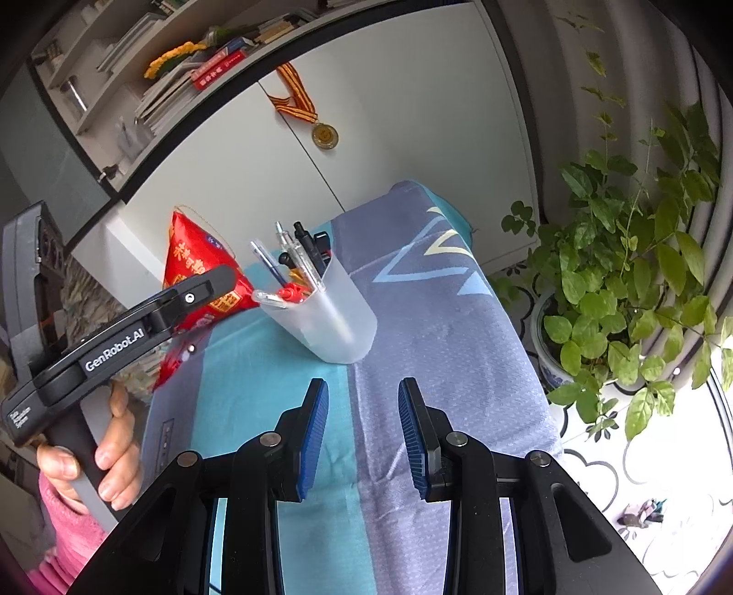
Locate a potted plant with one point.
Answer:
[619, 284]

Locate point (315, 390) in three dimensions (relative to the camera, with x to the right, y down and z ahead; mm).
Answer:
(-19, 31, 109)

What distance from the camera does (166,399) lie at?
1.272 feet

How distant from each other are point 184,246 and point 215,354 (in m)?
0.172

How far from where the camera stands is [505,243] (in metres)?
0.788

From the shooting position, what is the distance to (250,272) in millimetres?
496

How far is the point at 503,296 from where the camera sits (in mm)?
547

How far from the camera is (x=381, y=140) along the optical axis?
545 mm

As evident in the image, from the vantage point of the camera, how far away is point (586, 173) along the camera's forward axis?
253mm

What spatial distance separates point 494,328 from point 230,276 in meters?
0.203

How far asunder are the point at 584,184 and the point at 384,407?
0.370 meters

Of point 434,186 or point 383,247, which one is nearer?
point 383,247

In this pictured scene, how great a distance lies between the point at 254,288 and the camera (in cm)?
44.9

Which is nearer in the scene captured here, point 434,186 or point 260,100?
point 260,100

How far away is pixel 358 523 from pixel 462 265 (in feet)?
0.836

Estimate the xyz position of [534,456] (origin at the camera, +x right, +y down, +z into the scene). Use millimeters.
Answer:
(50, 42, 64)

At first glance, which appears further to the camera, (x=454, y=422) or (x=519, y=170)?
(x=519, y=170)

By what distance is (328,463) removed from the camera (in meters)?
0.211
